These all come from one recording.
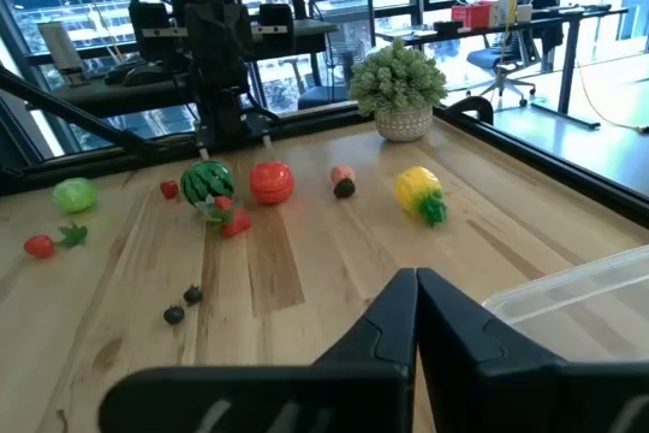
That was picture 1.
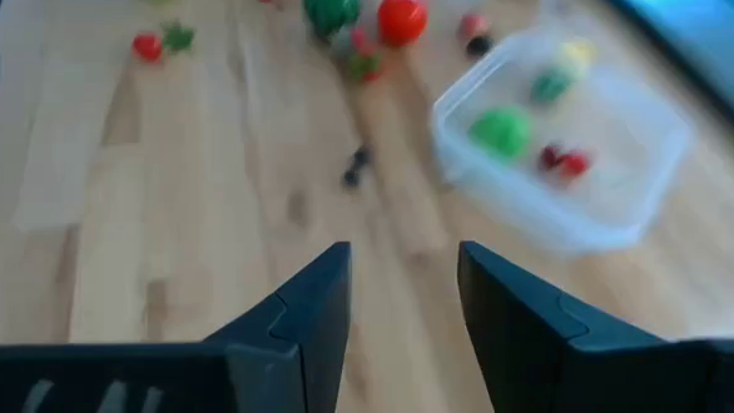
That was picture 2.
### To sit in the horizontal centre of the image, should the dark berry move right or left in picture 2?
left

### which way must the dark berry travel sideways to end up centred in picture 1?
right

